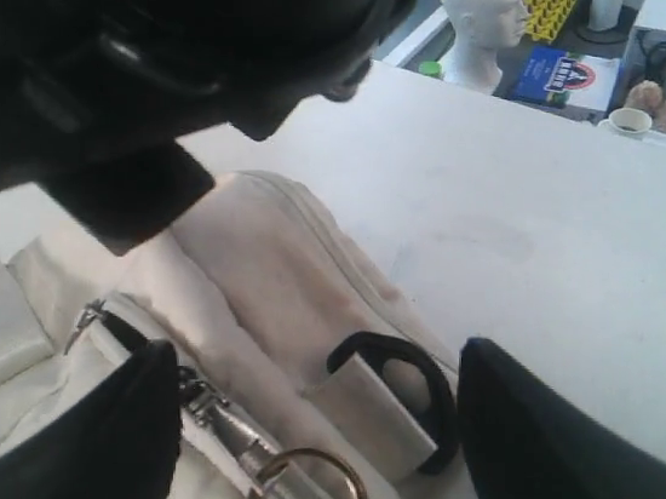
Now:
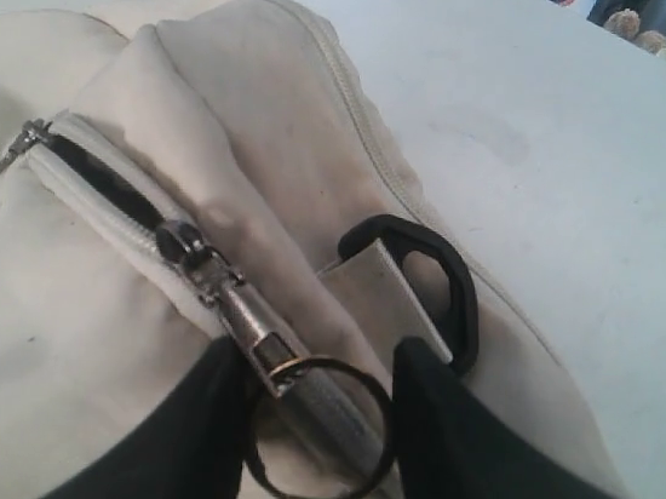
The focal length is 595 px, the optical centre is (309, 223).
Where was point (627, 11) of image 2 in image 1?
[646, 83]
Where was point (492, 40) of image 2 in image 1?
[485, 150]
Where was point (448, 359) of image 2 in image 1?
[433, 449]
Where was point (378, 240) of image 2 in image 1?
[356, 354]
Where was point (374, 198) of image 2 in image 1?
[358, 318]
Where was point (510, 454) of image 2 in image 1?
on the gripper
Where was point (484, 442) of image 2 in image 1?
on the gripper
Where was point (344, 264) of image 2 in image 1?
[331, 378]
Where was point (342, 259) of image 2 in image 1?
[330, 374]
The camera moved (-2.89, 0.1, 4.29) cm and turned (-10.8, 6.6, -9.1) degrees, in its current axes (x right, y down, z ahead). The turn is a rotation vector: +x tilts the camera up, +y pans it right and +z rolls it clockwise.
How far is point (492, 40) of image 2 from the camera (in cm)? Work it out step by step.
Same point in image 1: (485, 150)
Lens distortion: small
With the camera's turn undone = (485, 150) rotated by (10.8, -6.6, 9.1) degrees = (436, 60)
Parallax in x = 436 - 492 = -56 px
Pixels from centre = 436 - 309 = 127 px
Depth = (focal length × move right - pixels from centre × move ahead) / parallax = (595 × (-2.89) - 127 × 4.29) / (-56) = (-1719.55 - 544.83) / (-56) = -2264.38 / (-56) = 40.4 cm
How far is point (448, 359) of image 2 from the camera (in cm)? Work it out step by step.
Same point in image 1: (433, 449)
Lens distortion: small
With the camera's turn undone = (433, 449) rotated by (10.8, -6.6, 9.1) degrees = (332, 336)
Parallax in x = 332 - 448 = -116 px
Pixels from centre = 332 - 309 = 23 px
Depth = (focal length × move right - pixels from centre × move ahead) / parallax = (595 × (-2.89) - 23 × 4.29) / (-116) = (-1719.55 - 98.67) / (-116) = -1818.22 / (-116) = 15.7 cm
